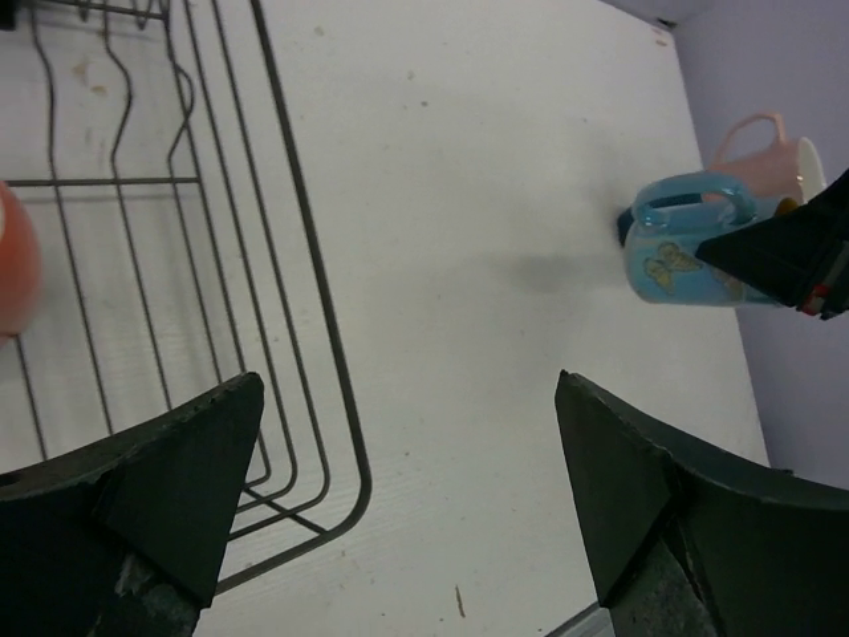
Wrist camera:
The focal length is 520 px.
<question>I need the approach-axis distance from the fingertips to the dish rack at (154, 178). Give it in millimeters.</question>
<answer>206 mm</answer>
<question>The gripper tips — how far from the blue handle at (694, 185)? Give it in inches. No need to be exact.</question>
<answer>13 in</answer>
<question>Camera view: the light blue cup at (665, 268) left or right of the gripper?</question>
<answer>right</answer>
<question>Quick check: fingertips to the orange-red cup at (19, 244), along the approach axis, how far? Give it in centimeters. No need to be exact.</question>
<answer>7 cm</answer>
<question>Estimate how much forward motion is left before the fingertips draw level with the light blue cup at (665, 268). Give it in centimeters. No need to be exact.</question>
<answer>22 cm</answer>
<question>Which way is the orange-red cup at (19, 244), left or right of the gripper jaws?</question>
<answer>left</answer>
